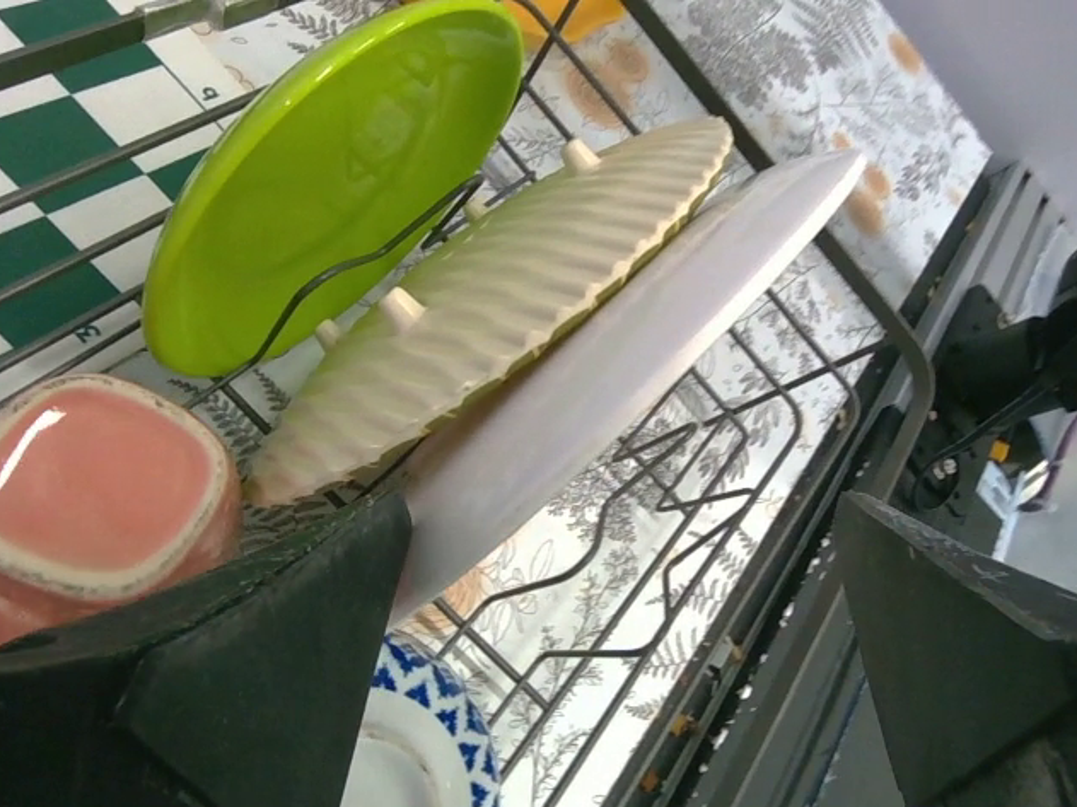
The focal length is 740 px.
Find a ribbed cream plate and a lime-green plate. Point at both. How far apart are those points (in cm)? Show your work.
Ribbed cream plate: at (545, 255), depth ≈ 16.4 cm
Lime-green plate: at (369, 132), depth ≈ 20.9 cm
Gap across the image ≈ 7.2 cm
Depth gap = 20.9 − 16.4 = 4.5 cm
Distance = √(gap across the image² + depth gap²) = √(7.2² + 4.5²) = 8.5 cm
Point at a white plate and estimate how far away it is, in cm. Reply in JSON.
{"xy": [494, 464], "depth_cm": 13.7}
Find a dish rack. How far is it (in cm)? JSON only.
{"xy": [669, 451], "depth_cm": 35.9}
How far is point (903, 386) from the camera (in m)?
0.482
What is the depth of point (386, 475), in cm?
15.8
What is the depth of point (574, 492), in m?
0.335
